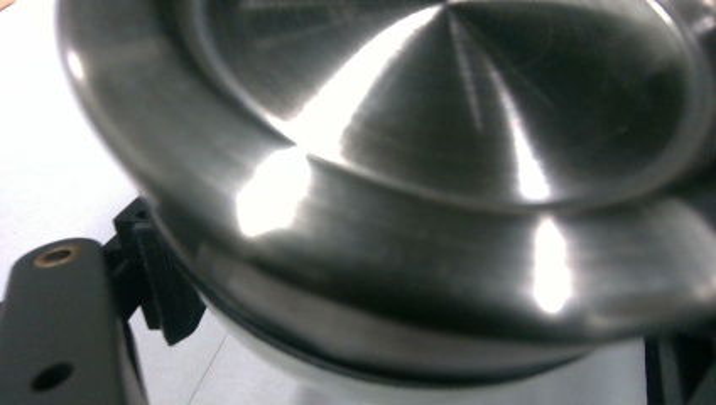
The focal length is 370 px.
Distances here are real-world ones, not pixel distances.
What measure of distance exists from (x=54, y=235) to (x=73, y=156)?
5.6cm

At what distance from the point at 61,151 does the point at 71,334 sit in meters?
0.231

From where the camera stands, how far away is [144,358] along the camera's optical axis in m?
0.173

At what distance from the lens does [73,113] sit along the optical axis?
247 millimetres

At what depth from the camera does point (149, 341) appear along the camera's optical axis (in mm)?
178

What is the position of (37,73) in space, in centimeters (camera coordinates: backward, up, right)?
(-26.4, 9.4, -23.3)

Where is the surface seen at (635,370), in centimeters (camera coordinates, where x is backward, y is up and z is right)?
(-18.2, -8.4, 13.9)

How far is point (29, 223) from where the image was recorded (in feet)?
0.674

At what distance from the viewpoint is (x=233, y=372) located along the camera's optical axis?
6.79 inches

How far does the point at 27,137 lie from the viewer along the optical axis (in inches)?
9.27

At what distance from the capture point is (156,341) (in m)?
0.178

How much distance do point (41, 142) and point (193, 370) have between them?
0.184m

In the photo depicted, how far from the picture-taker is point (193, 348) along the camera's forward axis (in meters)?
0.177

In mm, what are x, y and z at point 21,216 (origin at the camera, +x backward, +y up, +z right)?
(-208, -8, -193)

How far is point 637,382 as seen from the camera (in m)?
0.179

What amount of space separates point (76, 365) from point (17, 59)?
328 mm
